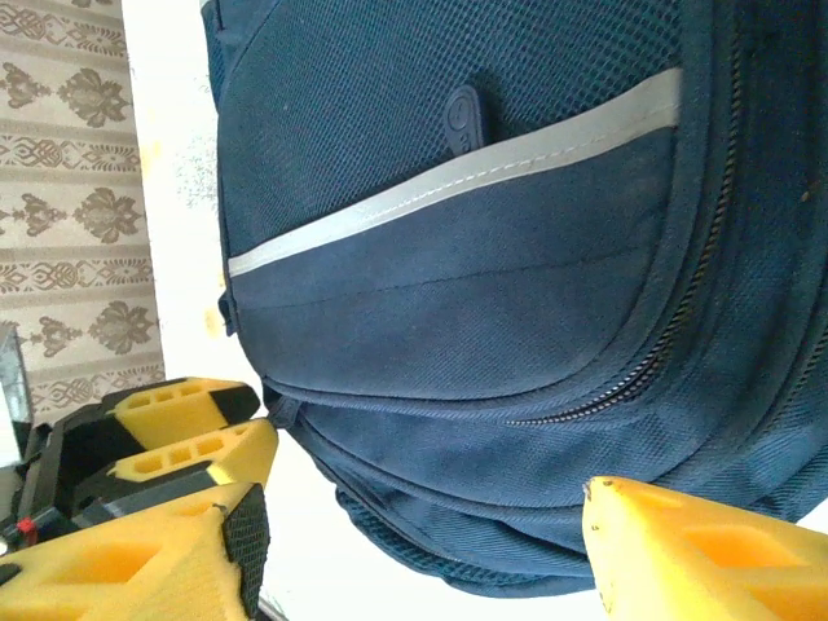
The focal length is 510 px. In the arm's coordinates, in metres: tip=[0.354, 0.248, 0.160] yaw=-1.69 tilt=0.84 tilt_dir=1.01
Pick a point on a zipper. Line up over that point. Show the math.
Zipper: at (642, 375)
Where the gripper would land: (578, 424)
Gap right in the image ≈ 0.015 m
Gap up in the image ≈ 0.014 m
Image right, in the arm's axes = (cos(yaw), sin(yaw)) = (cos(-1.69), sin(-1.69)) = (-0.119, -0.993)
Image up, in the arm's axes = (-sin(yaw), cos(yaw)) = (0.993, -0.119)
Move = gap right × image right + gap up × image up = 0.015 × (-0.119, -0.993) + 0.014 × (0.993, -0.119) = (0.012, -0.017) m
New position = tip + move = (0.354, 0.248) + (0.012, -0.017) = (0.366, 0.231) m
Distance to move = √(0.012² + (-0.017)²) = 0.021 m
Already lined up (within 0.02 m)? 0.021 ≥ 0.02, so no
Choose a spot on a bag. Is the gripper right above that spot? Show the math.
Bag: at (524, 229)
Where the gripper would land: (578, 424)
Gap right in the image ≈ -0.013 m
Gap up in the image ≈ 0.051 m
Image right, in the arm's axes = (cos(yaw), sin(yaw)) = (cos(-1.69), sin(-1.69)) = (-0.119, -0.993)
Image up, in the arm's axes = (-sin(yaw), cos(yaw)) = (0.993, -0.119)
Move = gap right × image right + gap up × image up = -0.013 × (-0.119, -0.993) + 0.051 × (0.993, -0.119) = (0.052, 0.007) m
New position = tip + move = (0.354, 0.248) + (0.052, 0.007) = (0.406, 0.255) m
Distance to move = √(0.052² + 0.007²) = 0.052 m
Lined up (within 0.02 m)? 0.052 ≥ 0.02, so no
